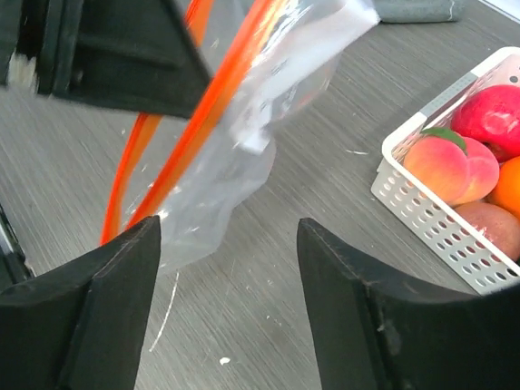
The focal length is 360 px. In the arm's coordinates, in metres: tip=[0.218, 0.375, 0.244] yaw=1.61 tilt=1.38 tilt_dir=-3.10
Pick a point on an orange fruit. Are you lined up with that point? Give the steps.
Orange fruit: at (508, 195)
Where the gripper would land if it went straight down: (241, 314)
Gap right in the picture ~ 0.255 m
Gap up in the picture ~ 0.092 m
Picture right, in the arm's axes = (cos(yaw), sin(yaw)) = (cos(1.61), sin(1.61)) = (-0.039, 0.999)
Picture up, in the arm's axes = (-sin(yaw), cos(yaw)) = (-0.999, -0.039)
Move = gap right * picture right + gap up * picture up = 0.255 * (-0.039, 0.999) + 0.092 * (-0.999, -0.039) = (-0.102, 0.251) m
Target = tip + move = (0.218, 0.375) + (-0.102, 0.251) = (0.116, 0.626) m
Length of the move = sqrt((-0.102)**2 + 0.251**2) = 0.271 m
Lined up (within 0.02 m)? 0.271 >= 0.02, so no
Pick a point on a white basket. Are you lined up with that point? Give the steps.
White basket: at (475, 258)
Where the gripper would land if it went straight down: (241, 314)
Gap right in the picture ~ 0.208 m
Gap up in the picture ~ 0.034 m
Picture right, in the arm's axes = (cos(yaw), sin(yaw)) = (cos(1.61), sin(1.61)) = (-0.039, 0.999)
Picture up, in the arm's axes = (-sin(yaw), cos(yaw)) = (-0.999, -0.039)
Move = gap right * picture right + gap up * picture up = 0.208 * (-0.039, 0.999) + 0.034 * (-0.999, -0.039) = (-0.042, 0.206) m
Target = tip + move = (0.218, 0.375) + (-0.042, 0.206) = (0.176, 0.581) m
Length of the move = sqrt((-0.042)**2 + 0.206**2) = 0.210 m
Lined up (within 0.02 m)? 0.210 >= 0.02, so no
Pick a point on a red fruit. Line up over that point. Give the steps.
Red fruit: at (493, 118)
Where the gripper would land if it went straight down: (241, 314)
Gap right in the picture ~ 0.255 m
Gap up in the picture ~ 0.167 m
Picture right, in the arm's axes = (cos(yaw), sin(yaw)) = (cos(1.61), sin(1.61)) = (-0.039, 0.999)
Picture up, in the arm's axes = (-sin(yaw), cos(yaw)) = (-0.999, -0.039)
Move = gap right * picture right + gap up * picture up = 0.255 * (-0.039, 0.999) + 0.167 * (-0.999, -0.039) = (-0.177, 0.248) m
Target = tip + move = (0.218, 0.375) + (-0.177, 0.248) = (0.041, 0.623) m
Length of the move = sqrt((-0.177)**2 + 0.248**2) = 0.305 m
Lined up before moving (within 0.02 m)? 0.305 >= 0.02, so no
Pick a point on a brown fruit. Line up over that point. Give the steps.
Brown fruit: at (493, 220)
Where the gripper would land if it went straight down: (241, 314)
Gap right in the picture ~ 0.227 m
Gap up in the picture ~ 0.064 m
Picture right, in the arm's axes = (cos(yaw), sin(yaw)) = (cos(1.61), sin(1.61)) = (-0.039, 0.999)
Picture up, in the arm's axes = (-sin(yaw), cos(yaw)) = (-0.999, -0.039)
Move = gap right * picture right + gap up * picture up = 0.227 * (-0.039, 0.999) + 0.064 * (-0.999, -0.039) = (-0.073, 0.224) m
Target = tip + move = (0.218, 0.375) + (-0.073, 0.224) = (0.145, 0.599) m
Length of the move = sqrt((-0.073)**2 + 0.224**2) = 0.236 m
Lined up before moving (within 0.02 m)? 0.236 >= 0.02, so no
